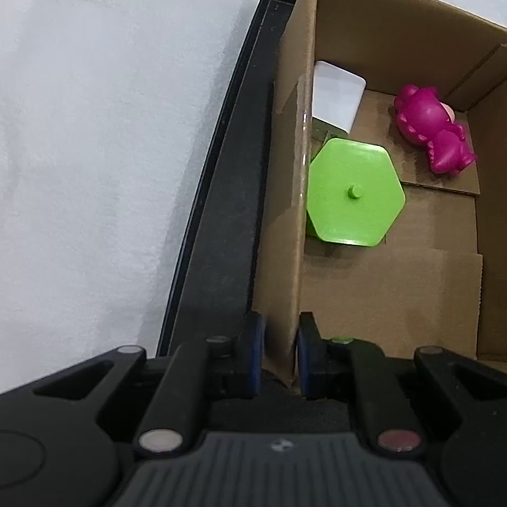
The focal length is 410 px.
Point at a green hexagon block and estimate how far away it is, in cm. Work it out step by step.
Location: (355, 199)
Endpoints: (350, 243), (361, 142)
Size in the image = sqrt((361 - 350)**2 + (243 - 142)**2) = 102 px
Actual size ~ 5.1 cm
Distance from the camera = focal length * actual size / size in the image = 410 * 5.1 / 102 = 20.5 cm
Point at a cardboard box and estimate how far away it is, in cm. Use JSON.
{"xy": [468, 273], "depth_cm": 25.0}
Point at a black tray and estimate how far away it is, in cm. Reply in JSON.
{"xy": [210, 295], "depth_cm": 22.2}
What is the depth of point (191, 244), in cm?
22.4
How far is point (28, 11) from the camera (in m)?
0.247
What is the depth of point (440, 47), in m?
0.219
